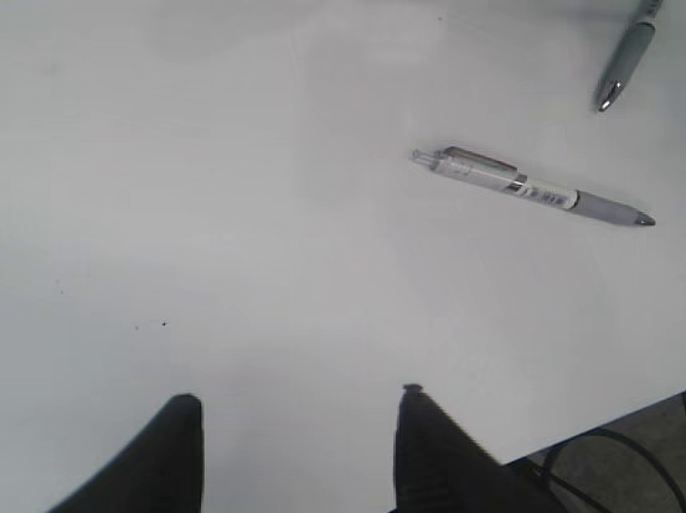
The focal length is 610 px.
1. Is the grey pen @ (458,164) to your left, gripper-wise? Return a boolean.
False
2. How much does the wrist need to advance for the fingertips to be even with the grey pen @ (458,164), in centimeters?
Around 21.7 cm to go.
